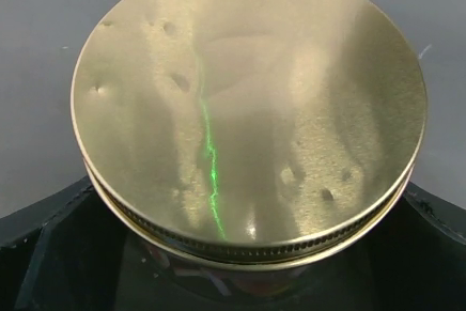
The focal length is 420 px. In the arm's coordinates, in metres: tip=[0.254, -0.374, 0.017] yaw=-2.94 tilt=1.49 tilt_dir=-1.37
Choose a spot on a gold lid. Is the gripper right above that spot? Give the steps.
Gold lid: at (251, 105)
Going straight down, the gripper lands at: (243, 169)
Offset right in the picture ≈ 0.004 m
Offset up in the picture ≈ -0.017 m (as if seen from straight overhead; perspective puts the point's pixel above the landing spot)
Picture right, in the arm's axes = (cos(yaw), sin(yaw)) = (cos(-2.94), sin(-2.94)) = (-0.980, -0.200)
Picture up, in the arm's axes = (-sin(yaw), cos(yaw)) = (0.200, -0.980)
Move = offset right × picture right + offset up × picture up = 0.004 × (-0.980, -0.200) + (-0.017) × (0.200, -0.980) = (-0.007, 0.016) m
New position = tip + move = (0.254, -0.374) + (-0.007, 0.016) = (0.247, -0.358) m
Length of the move = √((-0.007)² + 0.016²) = 0.017 m
Lined up (within 0.02 m)? 0.017 < 0.02, so yes
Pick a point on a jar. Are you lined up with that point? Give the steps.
Jar: at (214, 270)
Going straight down, the gripper lands at: (243, 169)
Offset right in the picture ≈ -0.005 m
Offset up in the picture ≈ -0.047 m
Picture right, in the arm's axes = (cos(yaw), sin(yaw)) = (cos(-2.94), sin(-2.94)) = (-0.980, -0.200)
Picture up, in the arm's axes = (-sin(yaw), cos(yaw)) = (0.200, -0.980)
Move = offset right × picture right + offset up × picture up = -0.005 × (-0.980, -0.200) + (-0.047) × (0.200, -0.980) = (-0.005, 0.047) m
New position = tip + move = (0.254, -0.374) + (-0.005, 0.047) = (0.249, -0.327) m
Length of the move = √((-0.005)² + 0.047²) = 0.047 m
Lined up (within 0.02 m)? 0.047 ≥ 0.02, so no
